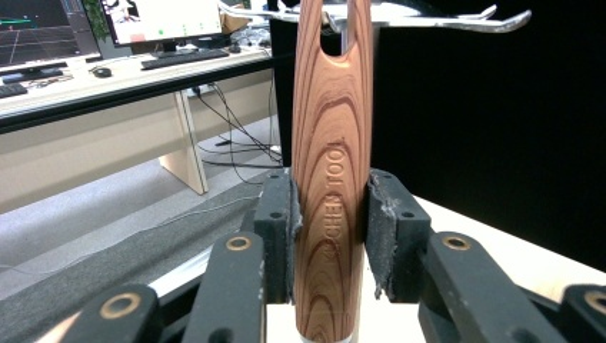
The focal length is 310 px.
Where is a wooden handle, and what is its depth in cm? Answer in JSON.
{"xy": [333, 79], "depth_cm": 8.5}
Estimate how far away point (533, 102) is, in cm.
50.6
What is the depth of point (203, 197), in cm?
190.1
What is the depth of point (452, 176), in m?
0.656
